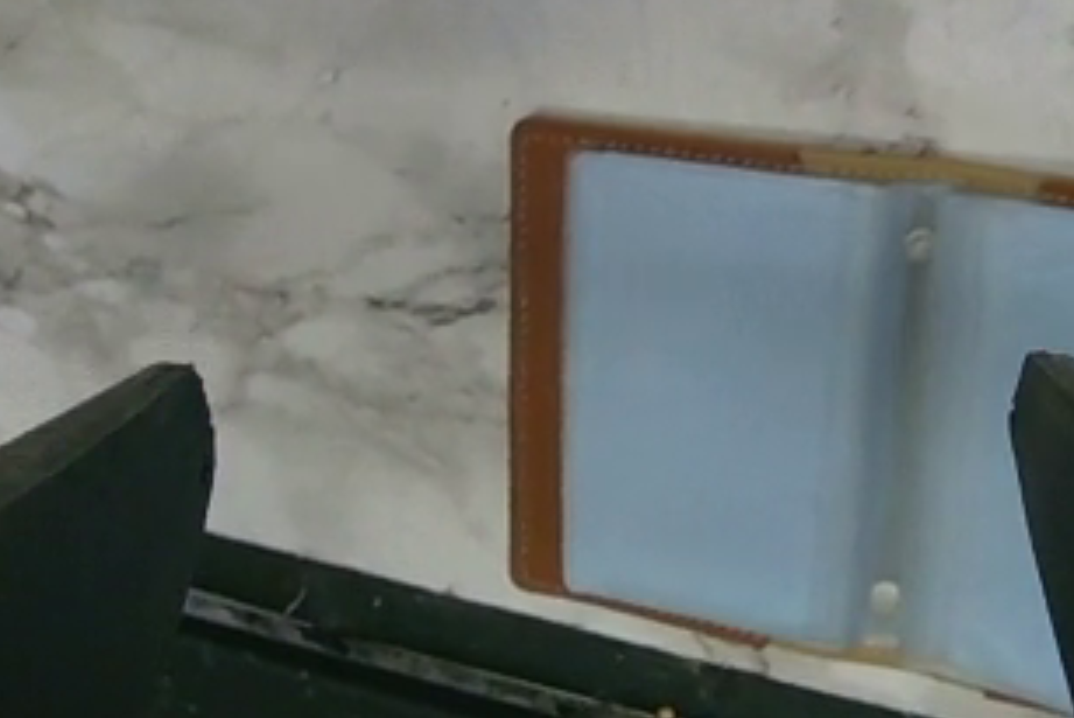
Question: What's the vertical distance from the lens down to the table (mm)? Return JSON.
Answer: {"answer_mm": 243}

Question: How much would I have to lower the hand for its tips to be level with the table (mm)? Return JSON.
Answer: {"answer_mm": 114}

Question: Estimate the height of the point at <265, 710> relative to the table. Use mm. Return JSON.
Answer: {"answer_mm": 0}

